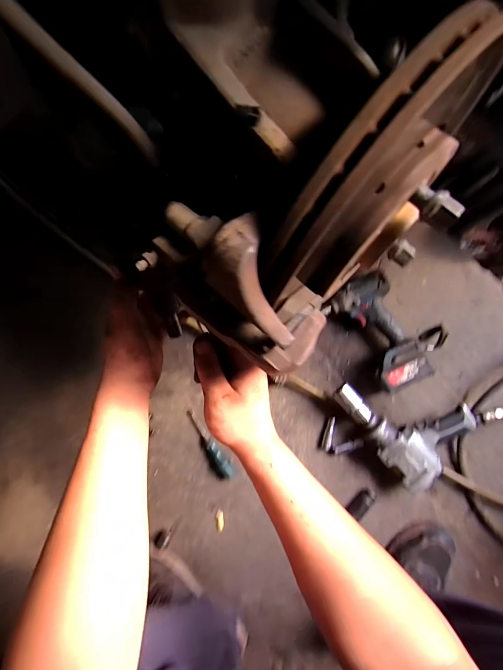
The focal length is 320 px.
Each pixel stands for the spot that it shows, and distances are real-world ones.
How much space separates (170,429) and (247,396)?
1.480 ft

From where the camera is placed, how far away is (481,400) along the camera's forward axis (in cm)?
68.5

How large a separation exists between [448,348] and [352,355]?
20.1 cm

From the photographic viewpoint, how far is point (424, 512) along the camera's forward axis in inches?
27.00

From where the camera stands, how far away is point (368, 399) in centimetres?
70.9

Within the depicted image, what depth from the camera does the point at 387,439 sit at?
62.0 cm

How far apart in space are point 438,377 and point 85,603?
69.9 centimetres

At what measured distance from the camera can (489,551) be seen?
0.682 metres

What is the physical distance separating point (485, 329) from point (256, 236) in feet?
2.438

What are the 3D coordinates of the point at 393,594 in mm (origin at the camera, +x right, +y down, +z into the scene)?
(132, 242, 300)

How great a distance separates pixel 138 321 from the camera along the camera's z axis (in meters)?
0.334

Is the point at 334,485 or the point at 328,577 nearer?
the point at 328,577

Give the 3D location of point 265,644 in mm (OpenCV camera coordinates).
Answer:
(29, 657, 684)

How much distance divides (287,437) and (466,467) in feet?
1.294

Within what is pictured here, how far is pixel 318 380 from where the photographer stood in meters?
0.697

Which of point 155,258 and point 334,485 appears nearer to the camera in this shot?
point 155,258

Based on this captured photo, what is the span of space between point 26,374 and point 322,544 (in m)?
0.762

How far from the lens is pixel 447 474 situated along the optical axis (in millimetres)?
674

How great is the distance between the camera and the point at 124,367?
0.331m

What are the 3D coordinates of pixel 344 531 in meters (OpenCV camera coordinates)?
(0.095, 0.200, 0.327)

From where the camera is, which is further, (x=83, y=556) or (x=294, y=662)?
(x=294, y=662)

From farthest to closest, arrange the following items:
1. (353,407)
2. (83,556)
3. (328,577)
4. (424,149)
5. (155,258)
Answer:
(353,407)
(328,577)
(83,556)
(155,258)
(424,149)

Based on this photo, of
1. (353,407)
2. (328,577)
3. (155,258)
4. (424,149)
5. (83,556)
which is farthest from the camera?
(353,407)
